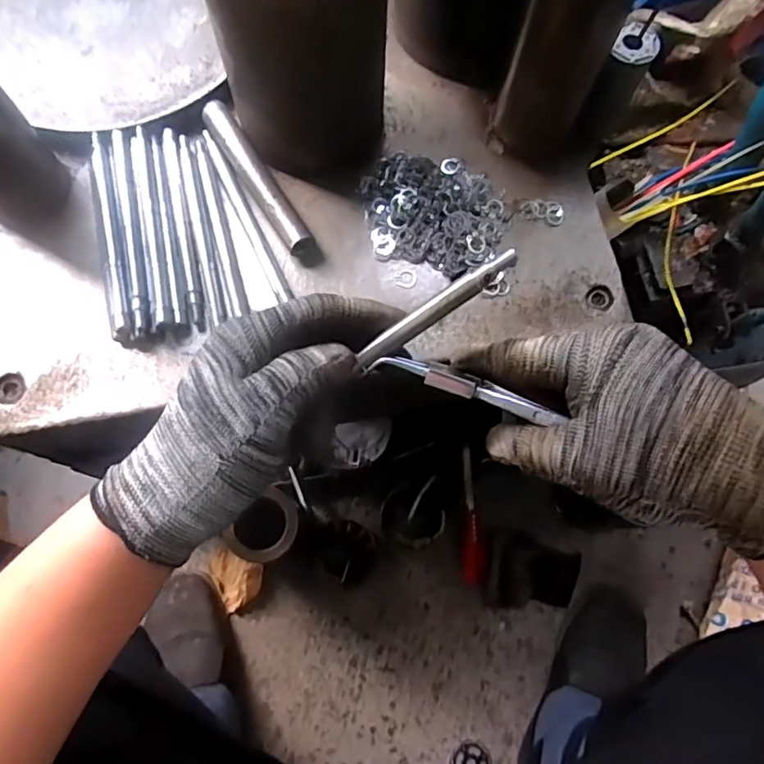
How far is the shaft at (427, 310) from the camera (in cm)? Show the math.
Edges: (356, 364), (516, 252)
Physical size ≈ 9.7 cm
Size in pixels = √((516 − 356)² + (364 − 252)²) = 195 px
Focal length ≈ 570 px
Depth = focal length × physical size / size in pixels = 570 × 9.7 / 195 = 28.4 cm
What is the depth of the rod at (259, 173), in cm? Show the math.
Edges: (207, 103), (313, 264)
Physical size ≈ 14.5 cm
Size in pixels = √((313 − 207)² + (264 − 103)²) = 193 px
Depth = focal length × physical size / size in pixels = 570 × 14.5 / 193 = 42.8 cm
